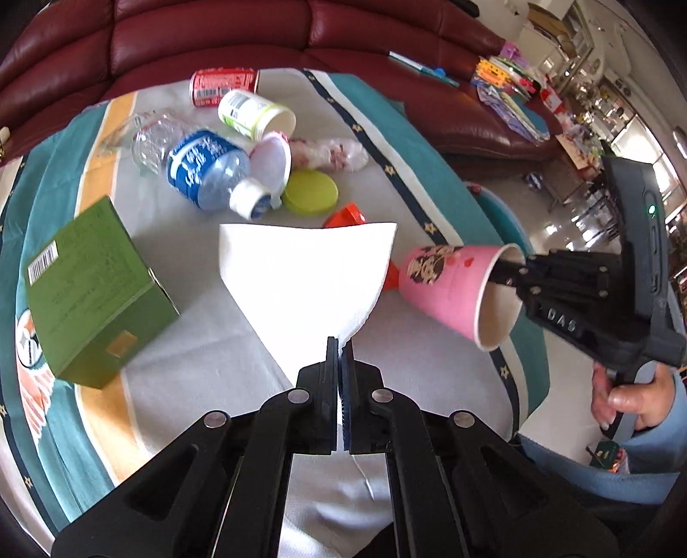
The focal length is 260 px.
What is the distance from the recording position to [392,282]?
222 mm

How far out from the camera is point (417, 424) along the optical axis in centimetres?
6.2

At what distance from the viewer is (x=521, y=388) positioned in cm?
22.2

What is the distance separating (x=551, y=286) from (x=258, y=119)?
0.287 meters

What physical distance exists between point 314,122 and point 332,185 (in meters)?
0.133

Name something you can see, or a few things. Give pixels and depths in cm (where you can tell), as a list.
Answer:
- blue label (202, 169): 16.7 cm
- green cardboard box (94, 292)

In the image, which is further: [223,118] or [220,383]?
[223,118]

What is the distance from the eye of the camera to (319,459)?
0.505ft

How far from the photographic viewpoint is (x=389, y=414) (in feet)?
0.225

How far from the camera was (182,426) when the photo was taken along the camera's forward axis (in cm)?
13.8

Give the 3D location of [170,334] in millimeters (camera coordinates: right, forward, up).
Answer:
(-122, 164, -41)

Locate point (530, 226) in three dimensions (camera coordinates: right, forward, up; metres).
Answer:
(1.202, 1.282, 0.321)

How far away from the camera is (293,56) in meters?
0.617

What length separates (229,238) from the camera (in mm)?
182

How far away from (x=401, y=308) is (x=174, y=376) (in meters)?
0.190

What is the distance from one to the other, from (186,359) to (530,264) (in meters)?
0.259

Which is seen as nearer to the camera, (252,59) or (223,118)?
(223,118)

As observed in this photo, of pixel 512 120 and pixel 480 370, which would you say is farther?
pixel 512 120
